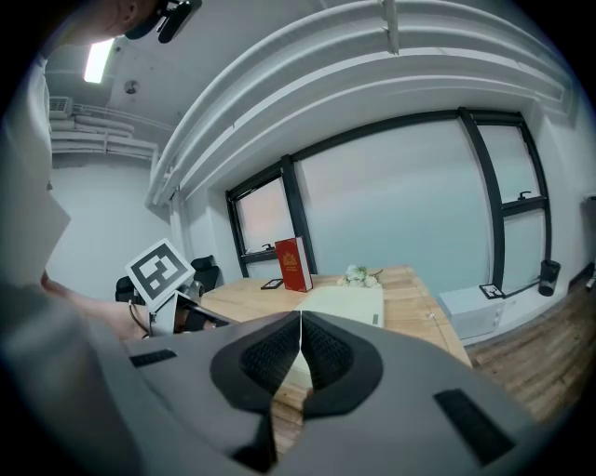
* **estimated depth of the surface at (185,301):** 12.1 centimetres
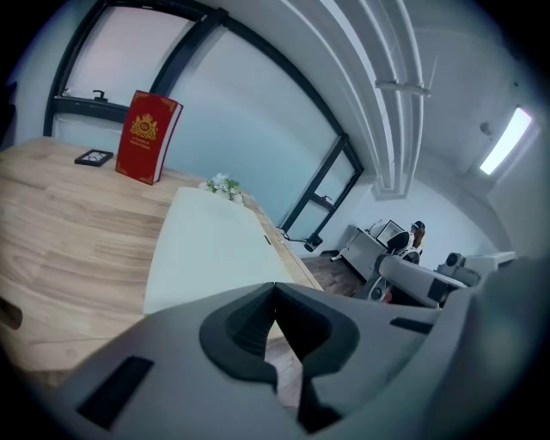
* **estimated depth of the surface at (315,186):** 157.7 centimetres
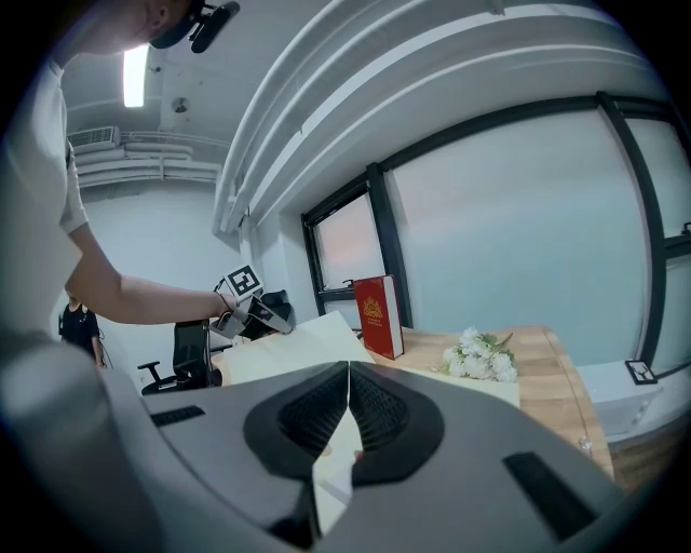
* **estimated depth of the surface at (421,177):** 88.8 centimetres
